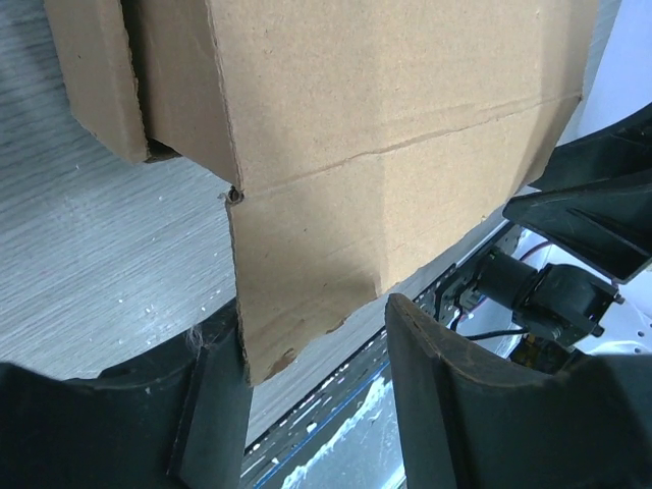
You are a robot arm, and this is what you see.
**So which is further, the spot at [88, 272] or the spot at [251, 29]?**
The spot at [88, 272], it's more distant.

**Checking: how far is the spot at [357, 52] from my camera right now?**
About 8.7 centimetres.

**quick check: the spot at [18, 272] or the spot at [213, 162] closer to cam?**
The nearer one is the spot at [213, 162].

